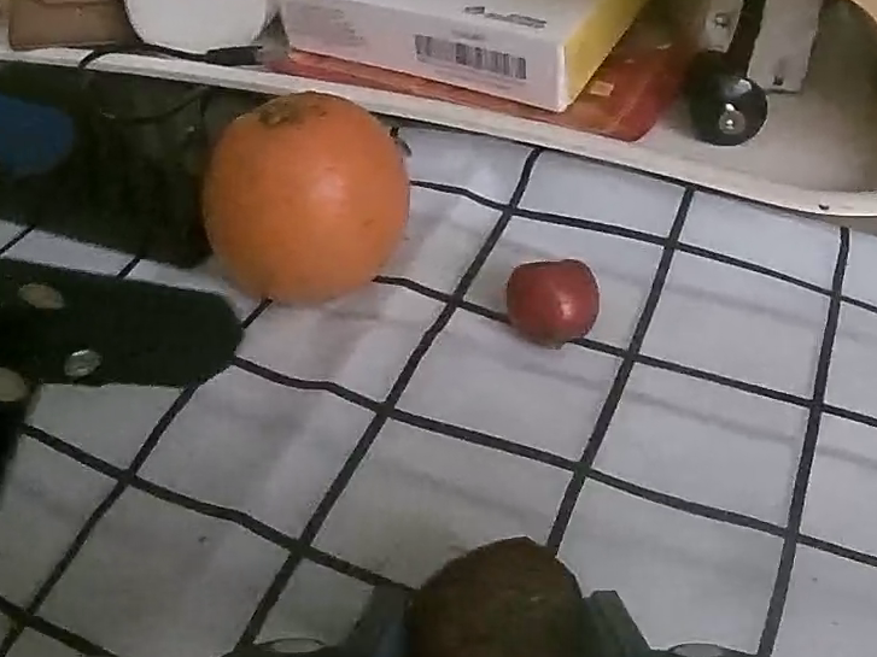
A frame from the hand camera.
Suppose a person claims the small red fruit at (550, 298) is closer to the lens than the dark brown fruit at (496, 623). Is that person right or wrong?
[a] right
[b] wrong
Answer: b
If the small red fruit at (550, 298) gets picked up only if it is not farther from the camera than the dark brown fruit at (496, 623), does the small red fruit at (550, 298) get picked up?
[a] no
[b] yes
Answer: a
